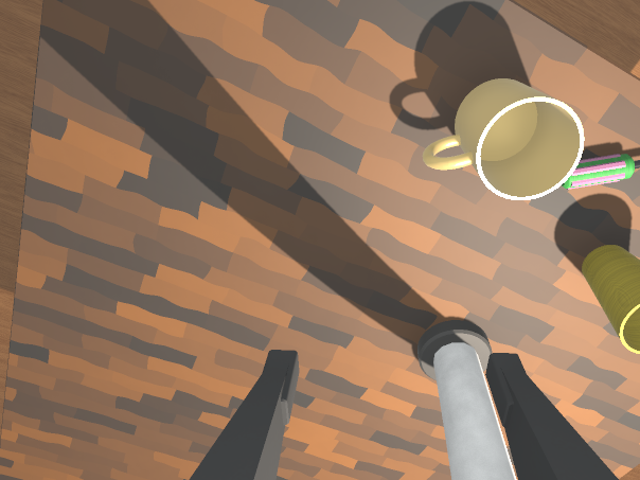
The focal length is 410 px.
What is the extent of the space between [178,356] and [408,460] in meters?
0.374

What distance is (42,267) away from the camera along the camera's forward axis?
508 mm

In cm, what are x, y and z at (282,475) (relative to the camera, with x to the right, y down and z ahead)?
(-5.6, 37.3, 66.7)

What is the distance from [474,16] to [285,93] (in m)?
0.175

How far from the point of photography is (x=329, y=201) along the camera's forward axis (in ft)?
1.397

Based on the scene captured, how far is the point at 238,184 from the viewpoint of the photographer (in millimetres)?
428

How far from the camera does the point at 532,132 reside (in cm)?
36.2

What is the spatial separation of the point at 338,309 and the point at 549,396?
12.58 inches

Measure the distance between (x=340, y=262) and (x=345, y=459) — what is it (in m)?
0.357

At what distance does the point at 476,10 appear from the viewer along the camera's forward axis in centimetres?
32.5

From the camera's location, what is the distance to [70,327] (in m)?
0.551

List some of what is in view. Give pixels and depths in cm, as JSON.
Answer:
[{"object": "cup", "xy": [635, 288], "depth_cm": 34.0}, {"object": "screwdriver", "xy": [611, 169], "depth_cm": 34.9}, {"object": "mug", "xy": [515, 141], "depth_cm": 36.8}]

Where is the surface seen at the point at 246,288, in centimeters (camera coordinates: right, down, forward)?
(-8.3, 5.7, 49.2)

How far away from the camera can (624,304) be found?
13.40 inches

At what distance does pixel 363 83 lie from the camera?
36.5 centimetres
